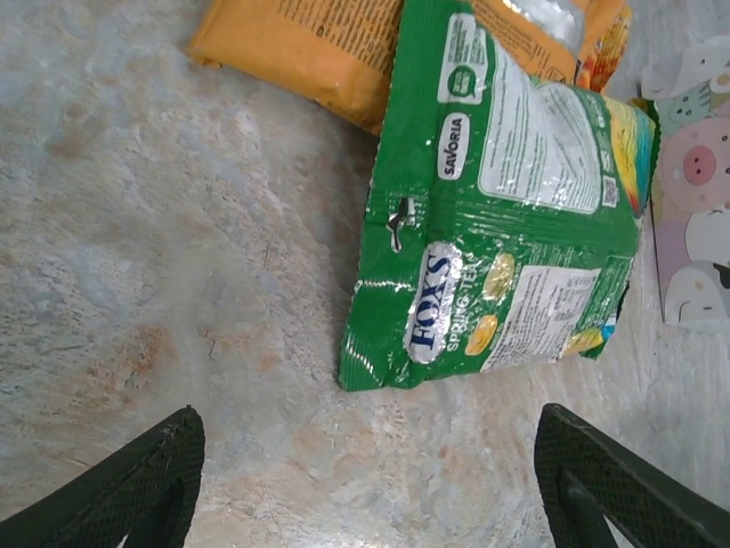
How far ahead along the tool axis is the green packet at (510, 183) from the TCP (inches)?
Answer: 3.2 in ahead.
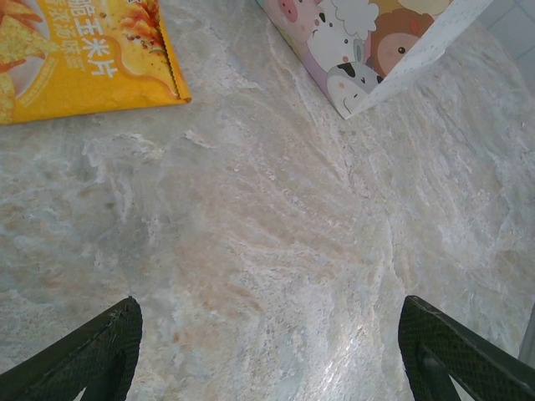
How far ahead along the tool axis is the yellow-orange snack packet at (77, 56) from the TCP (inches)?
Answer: 6.7 in ahead.
